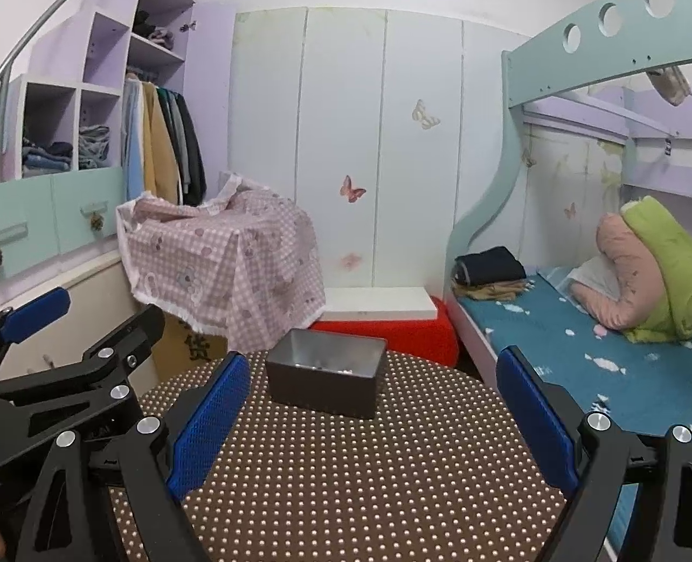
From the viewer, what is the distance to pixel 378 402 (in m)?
0.427

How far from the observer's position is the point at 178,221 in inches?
42.32

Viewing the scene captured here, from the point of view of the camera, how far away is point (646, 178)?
1.282m

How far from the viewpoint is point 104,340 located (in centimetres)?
11.0

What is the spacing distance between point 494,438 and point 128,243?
111.9 centimetres

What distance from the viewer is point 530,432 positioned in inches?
3.35

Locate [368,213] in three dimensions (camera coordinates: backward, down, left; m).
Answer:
(-1.637, -0.337, -0.110)

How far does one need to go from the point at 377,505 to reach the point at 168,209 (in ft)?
3.764

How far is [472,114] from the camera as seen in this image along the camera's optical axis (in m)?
1.446

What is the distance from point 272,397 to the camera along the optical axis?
43.1 centimetres

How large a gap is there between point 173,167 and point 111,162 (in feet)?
0.940

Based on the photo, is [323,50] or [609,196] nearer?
[323,50]

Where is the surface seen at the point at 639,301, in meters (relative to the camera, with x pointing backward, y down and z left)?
(-0.940, 0.098, -1.155)

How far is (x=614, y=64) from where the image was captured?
578mm

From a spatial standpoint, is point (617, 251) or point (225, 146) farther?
point (225, 146)

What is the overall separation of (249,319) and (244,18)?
1540 millimetres

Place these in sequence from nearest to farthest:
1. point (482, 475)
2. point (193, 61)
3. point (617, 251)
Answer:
point (482, 475), point (617, 251), point (193, 61)

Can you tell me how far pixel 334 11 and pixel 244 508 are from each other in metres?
1.885

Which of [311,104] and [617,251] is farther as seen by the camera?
[311,104]

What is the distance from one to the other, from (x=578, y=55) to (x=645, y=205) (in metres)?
0.780

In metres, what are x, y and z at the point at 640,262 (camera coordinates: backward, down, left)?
(-0.965, -0.060, -1.195)

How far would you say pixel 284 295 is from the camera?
4.120 feet

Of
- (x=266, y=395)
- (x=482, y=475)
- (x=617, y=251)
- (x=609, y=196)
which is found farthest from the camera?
(x=609, y=196)
